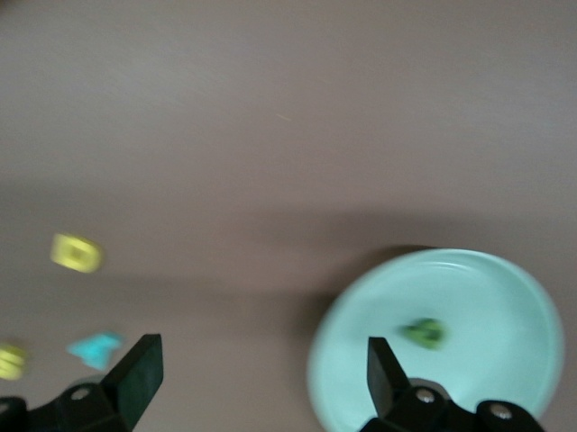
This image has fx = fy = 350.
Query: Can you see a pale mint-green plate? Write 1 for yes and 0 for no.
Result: 1
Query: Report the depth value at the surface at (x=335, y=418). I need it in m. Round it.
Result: 0.29
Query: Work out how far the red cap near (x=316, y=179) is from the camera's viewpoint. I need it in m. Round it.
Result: not in frame
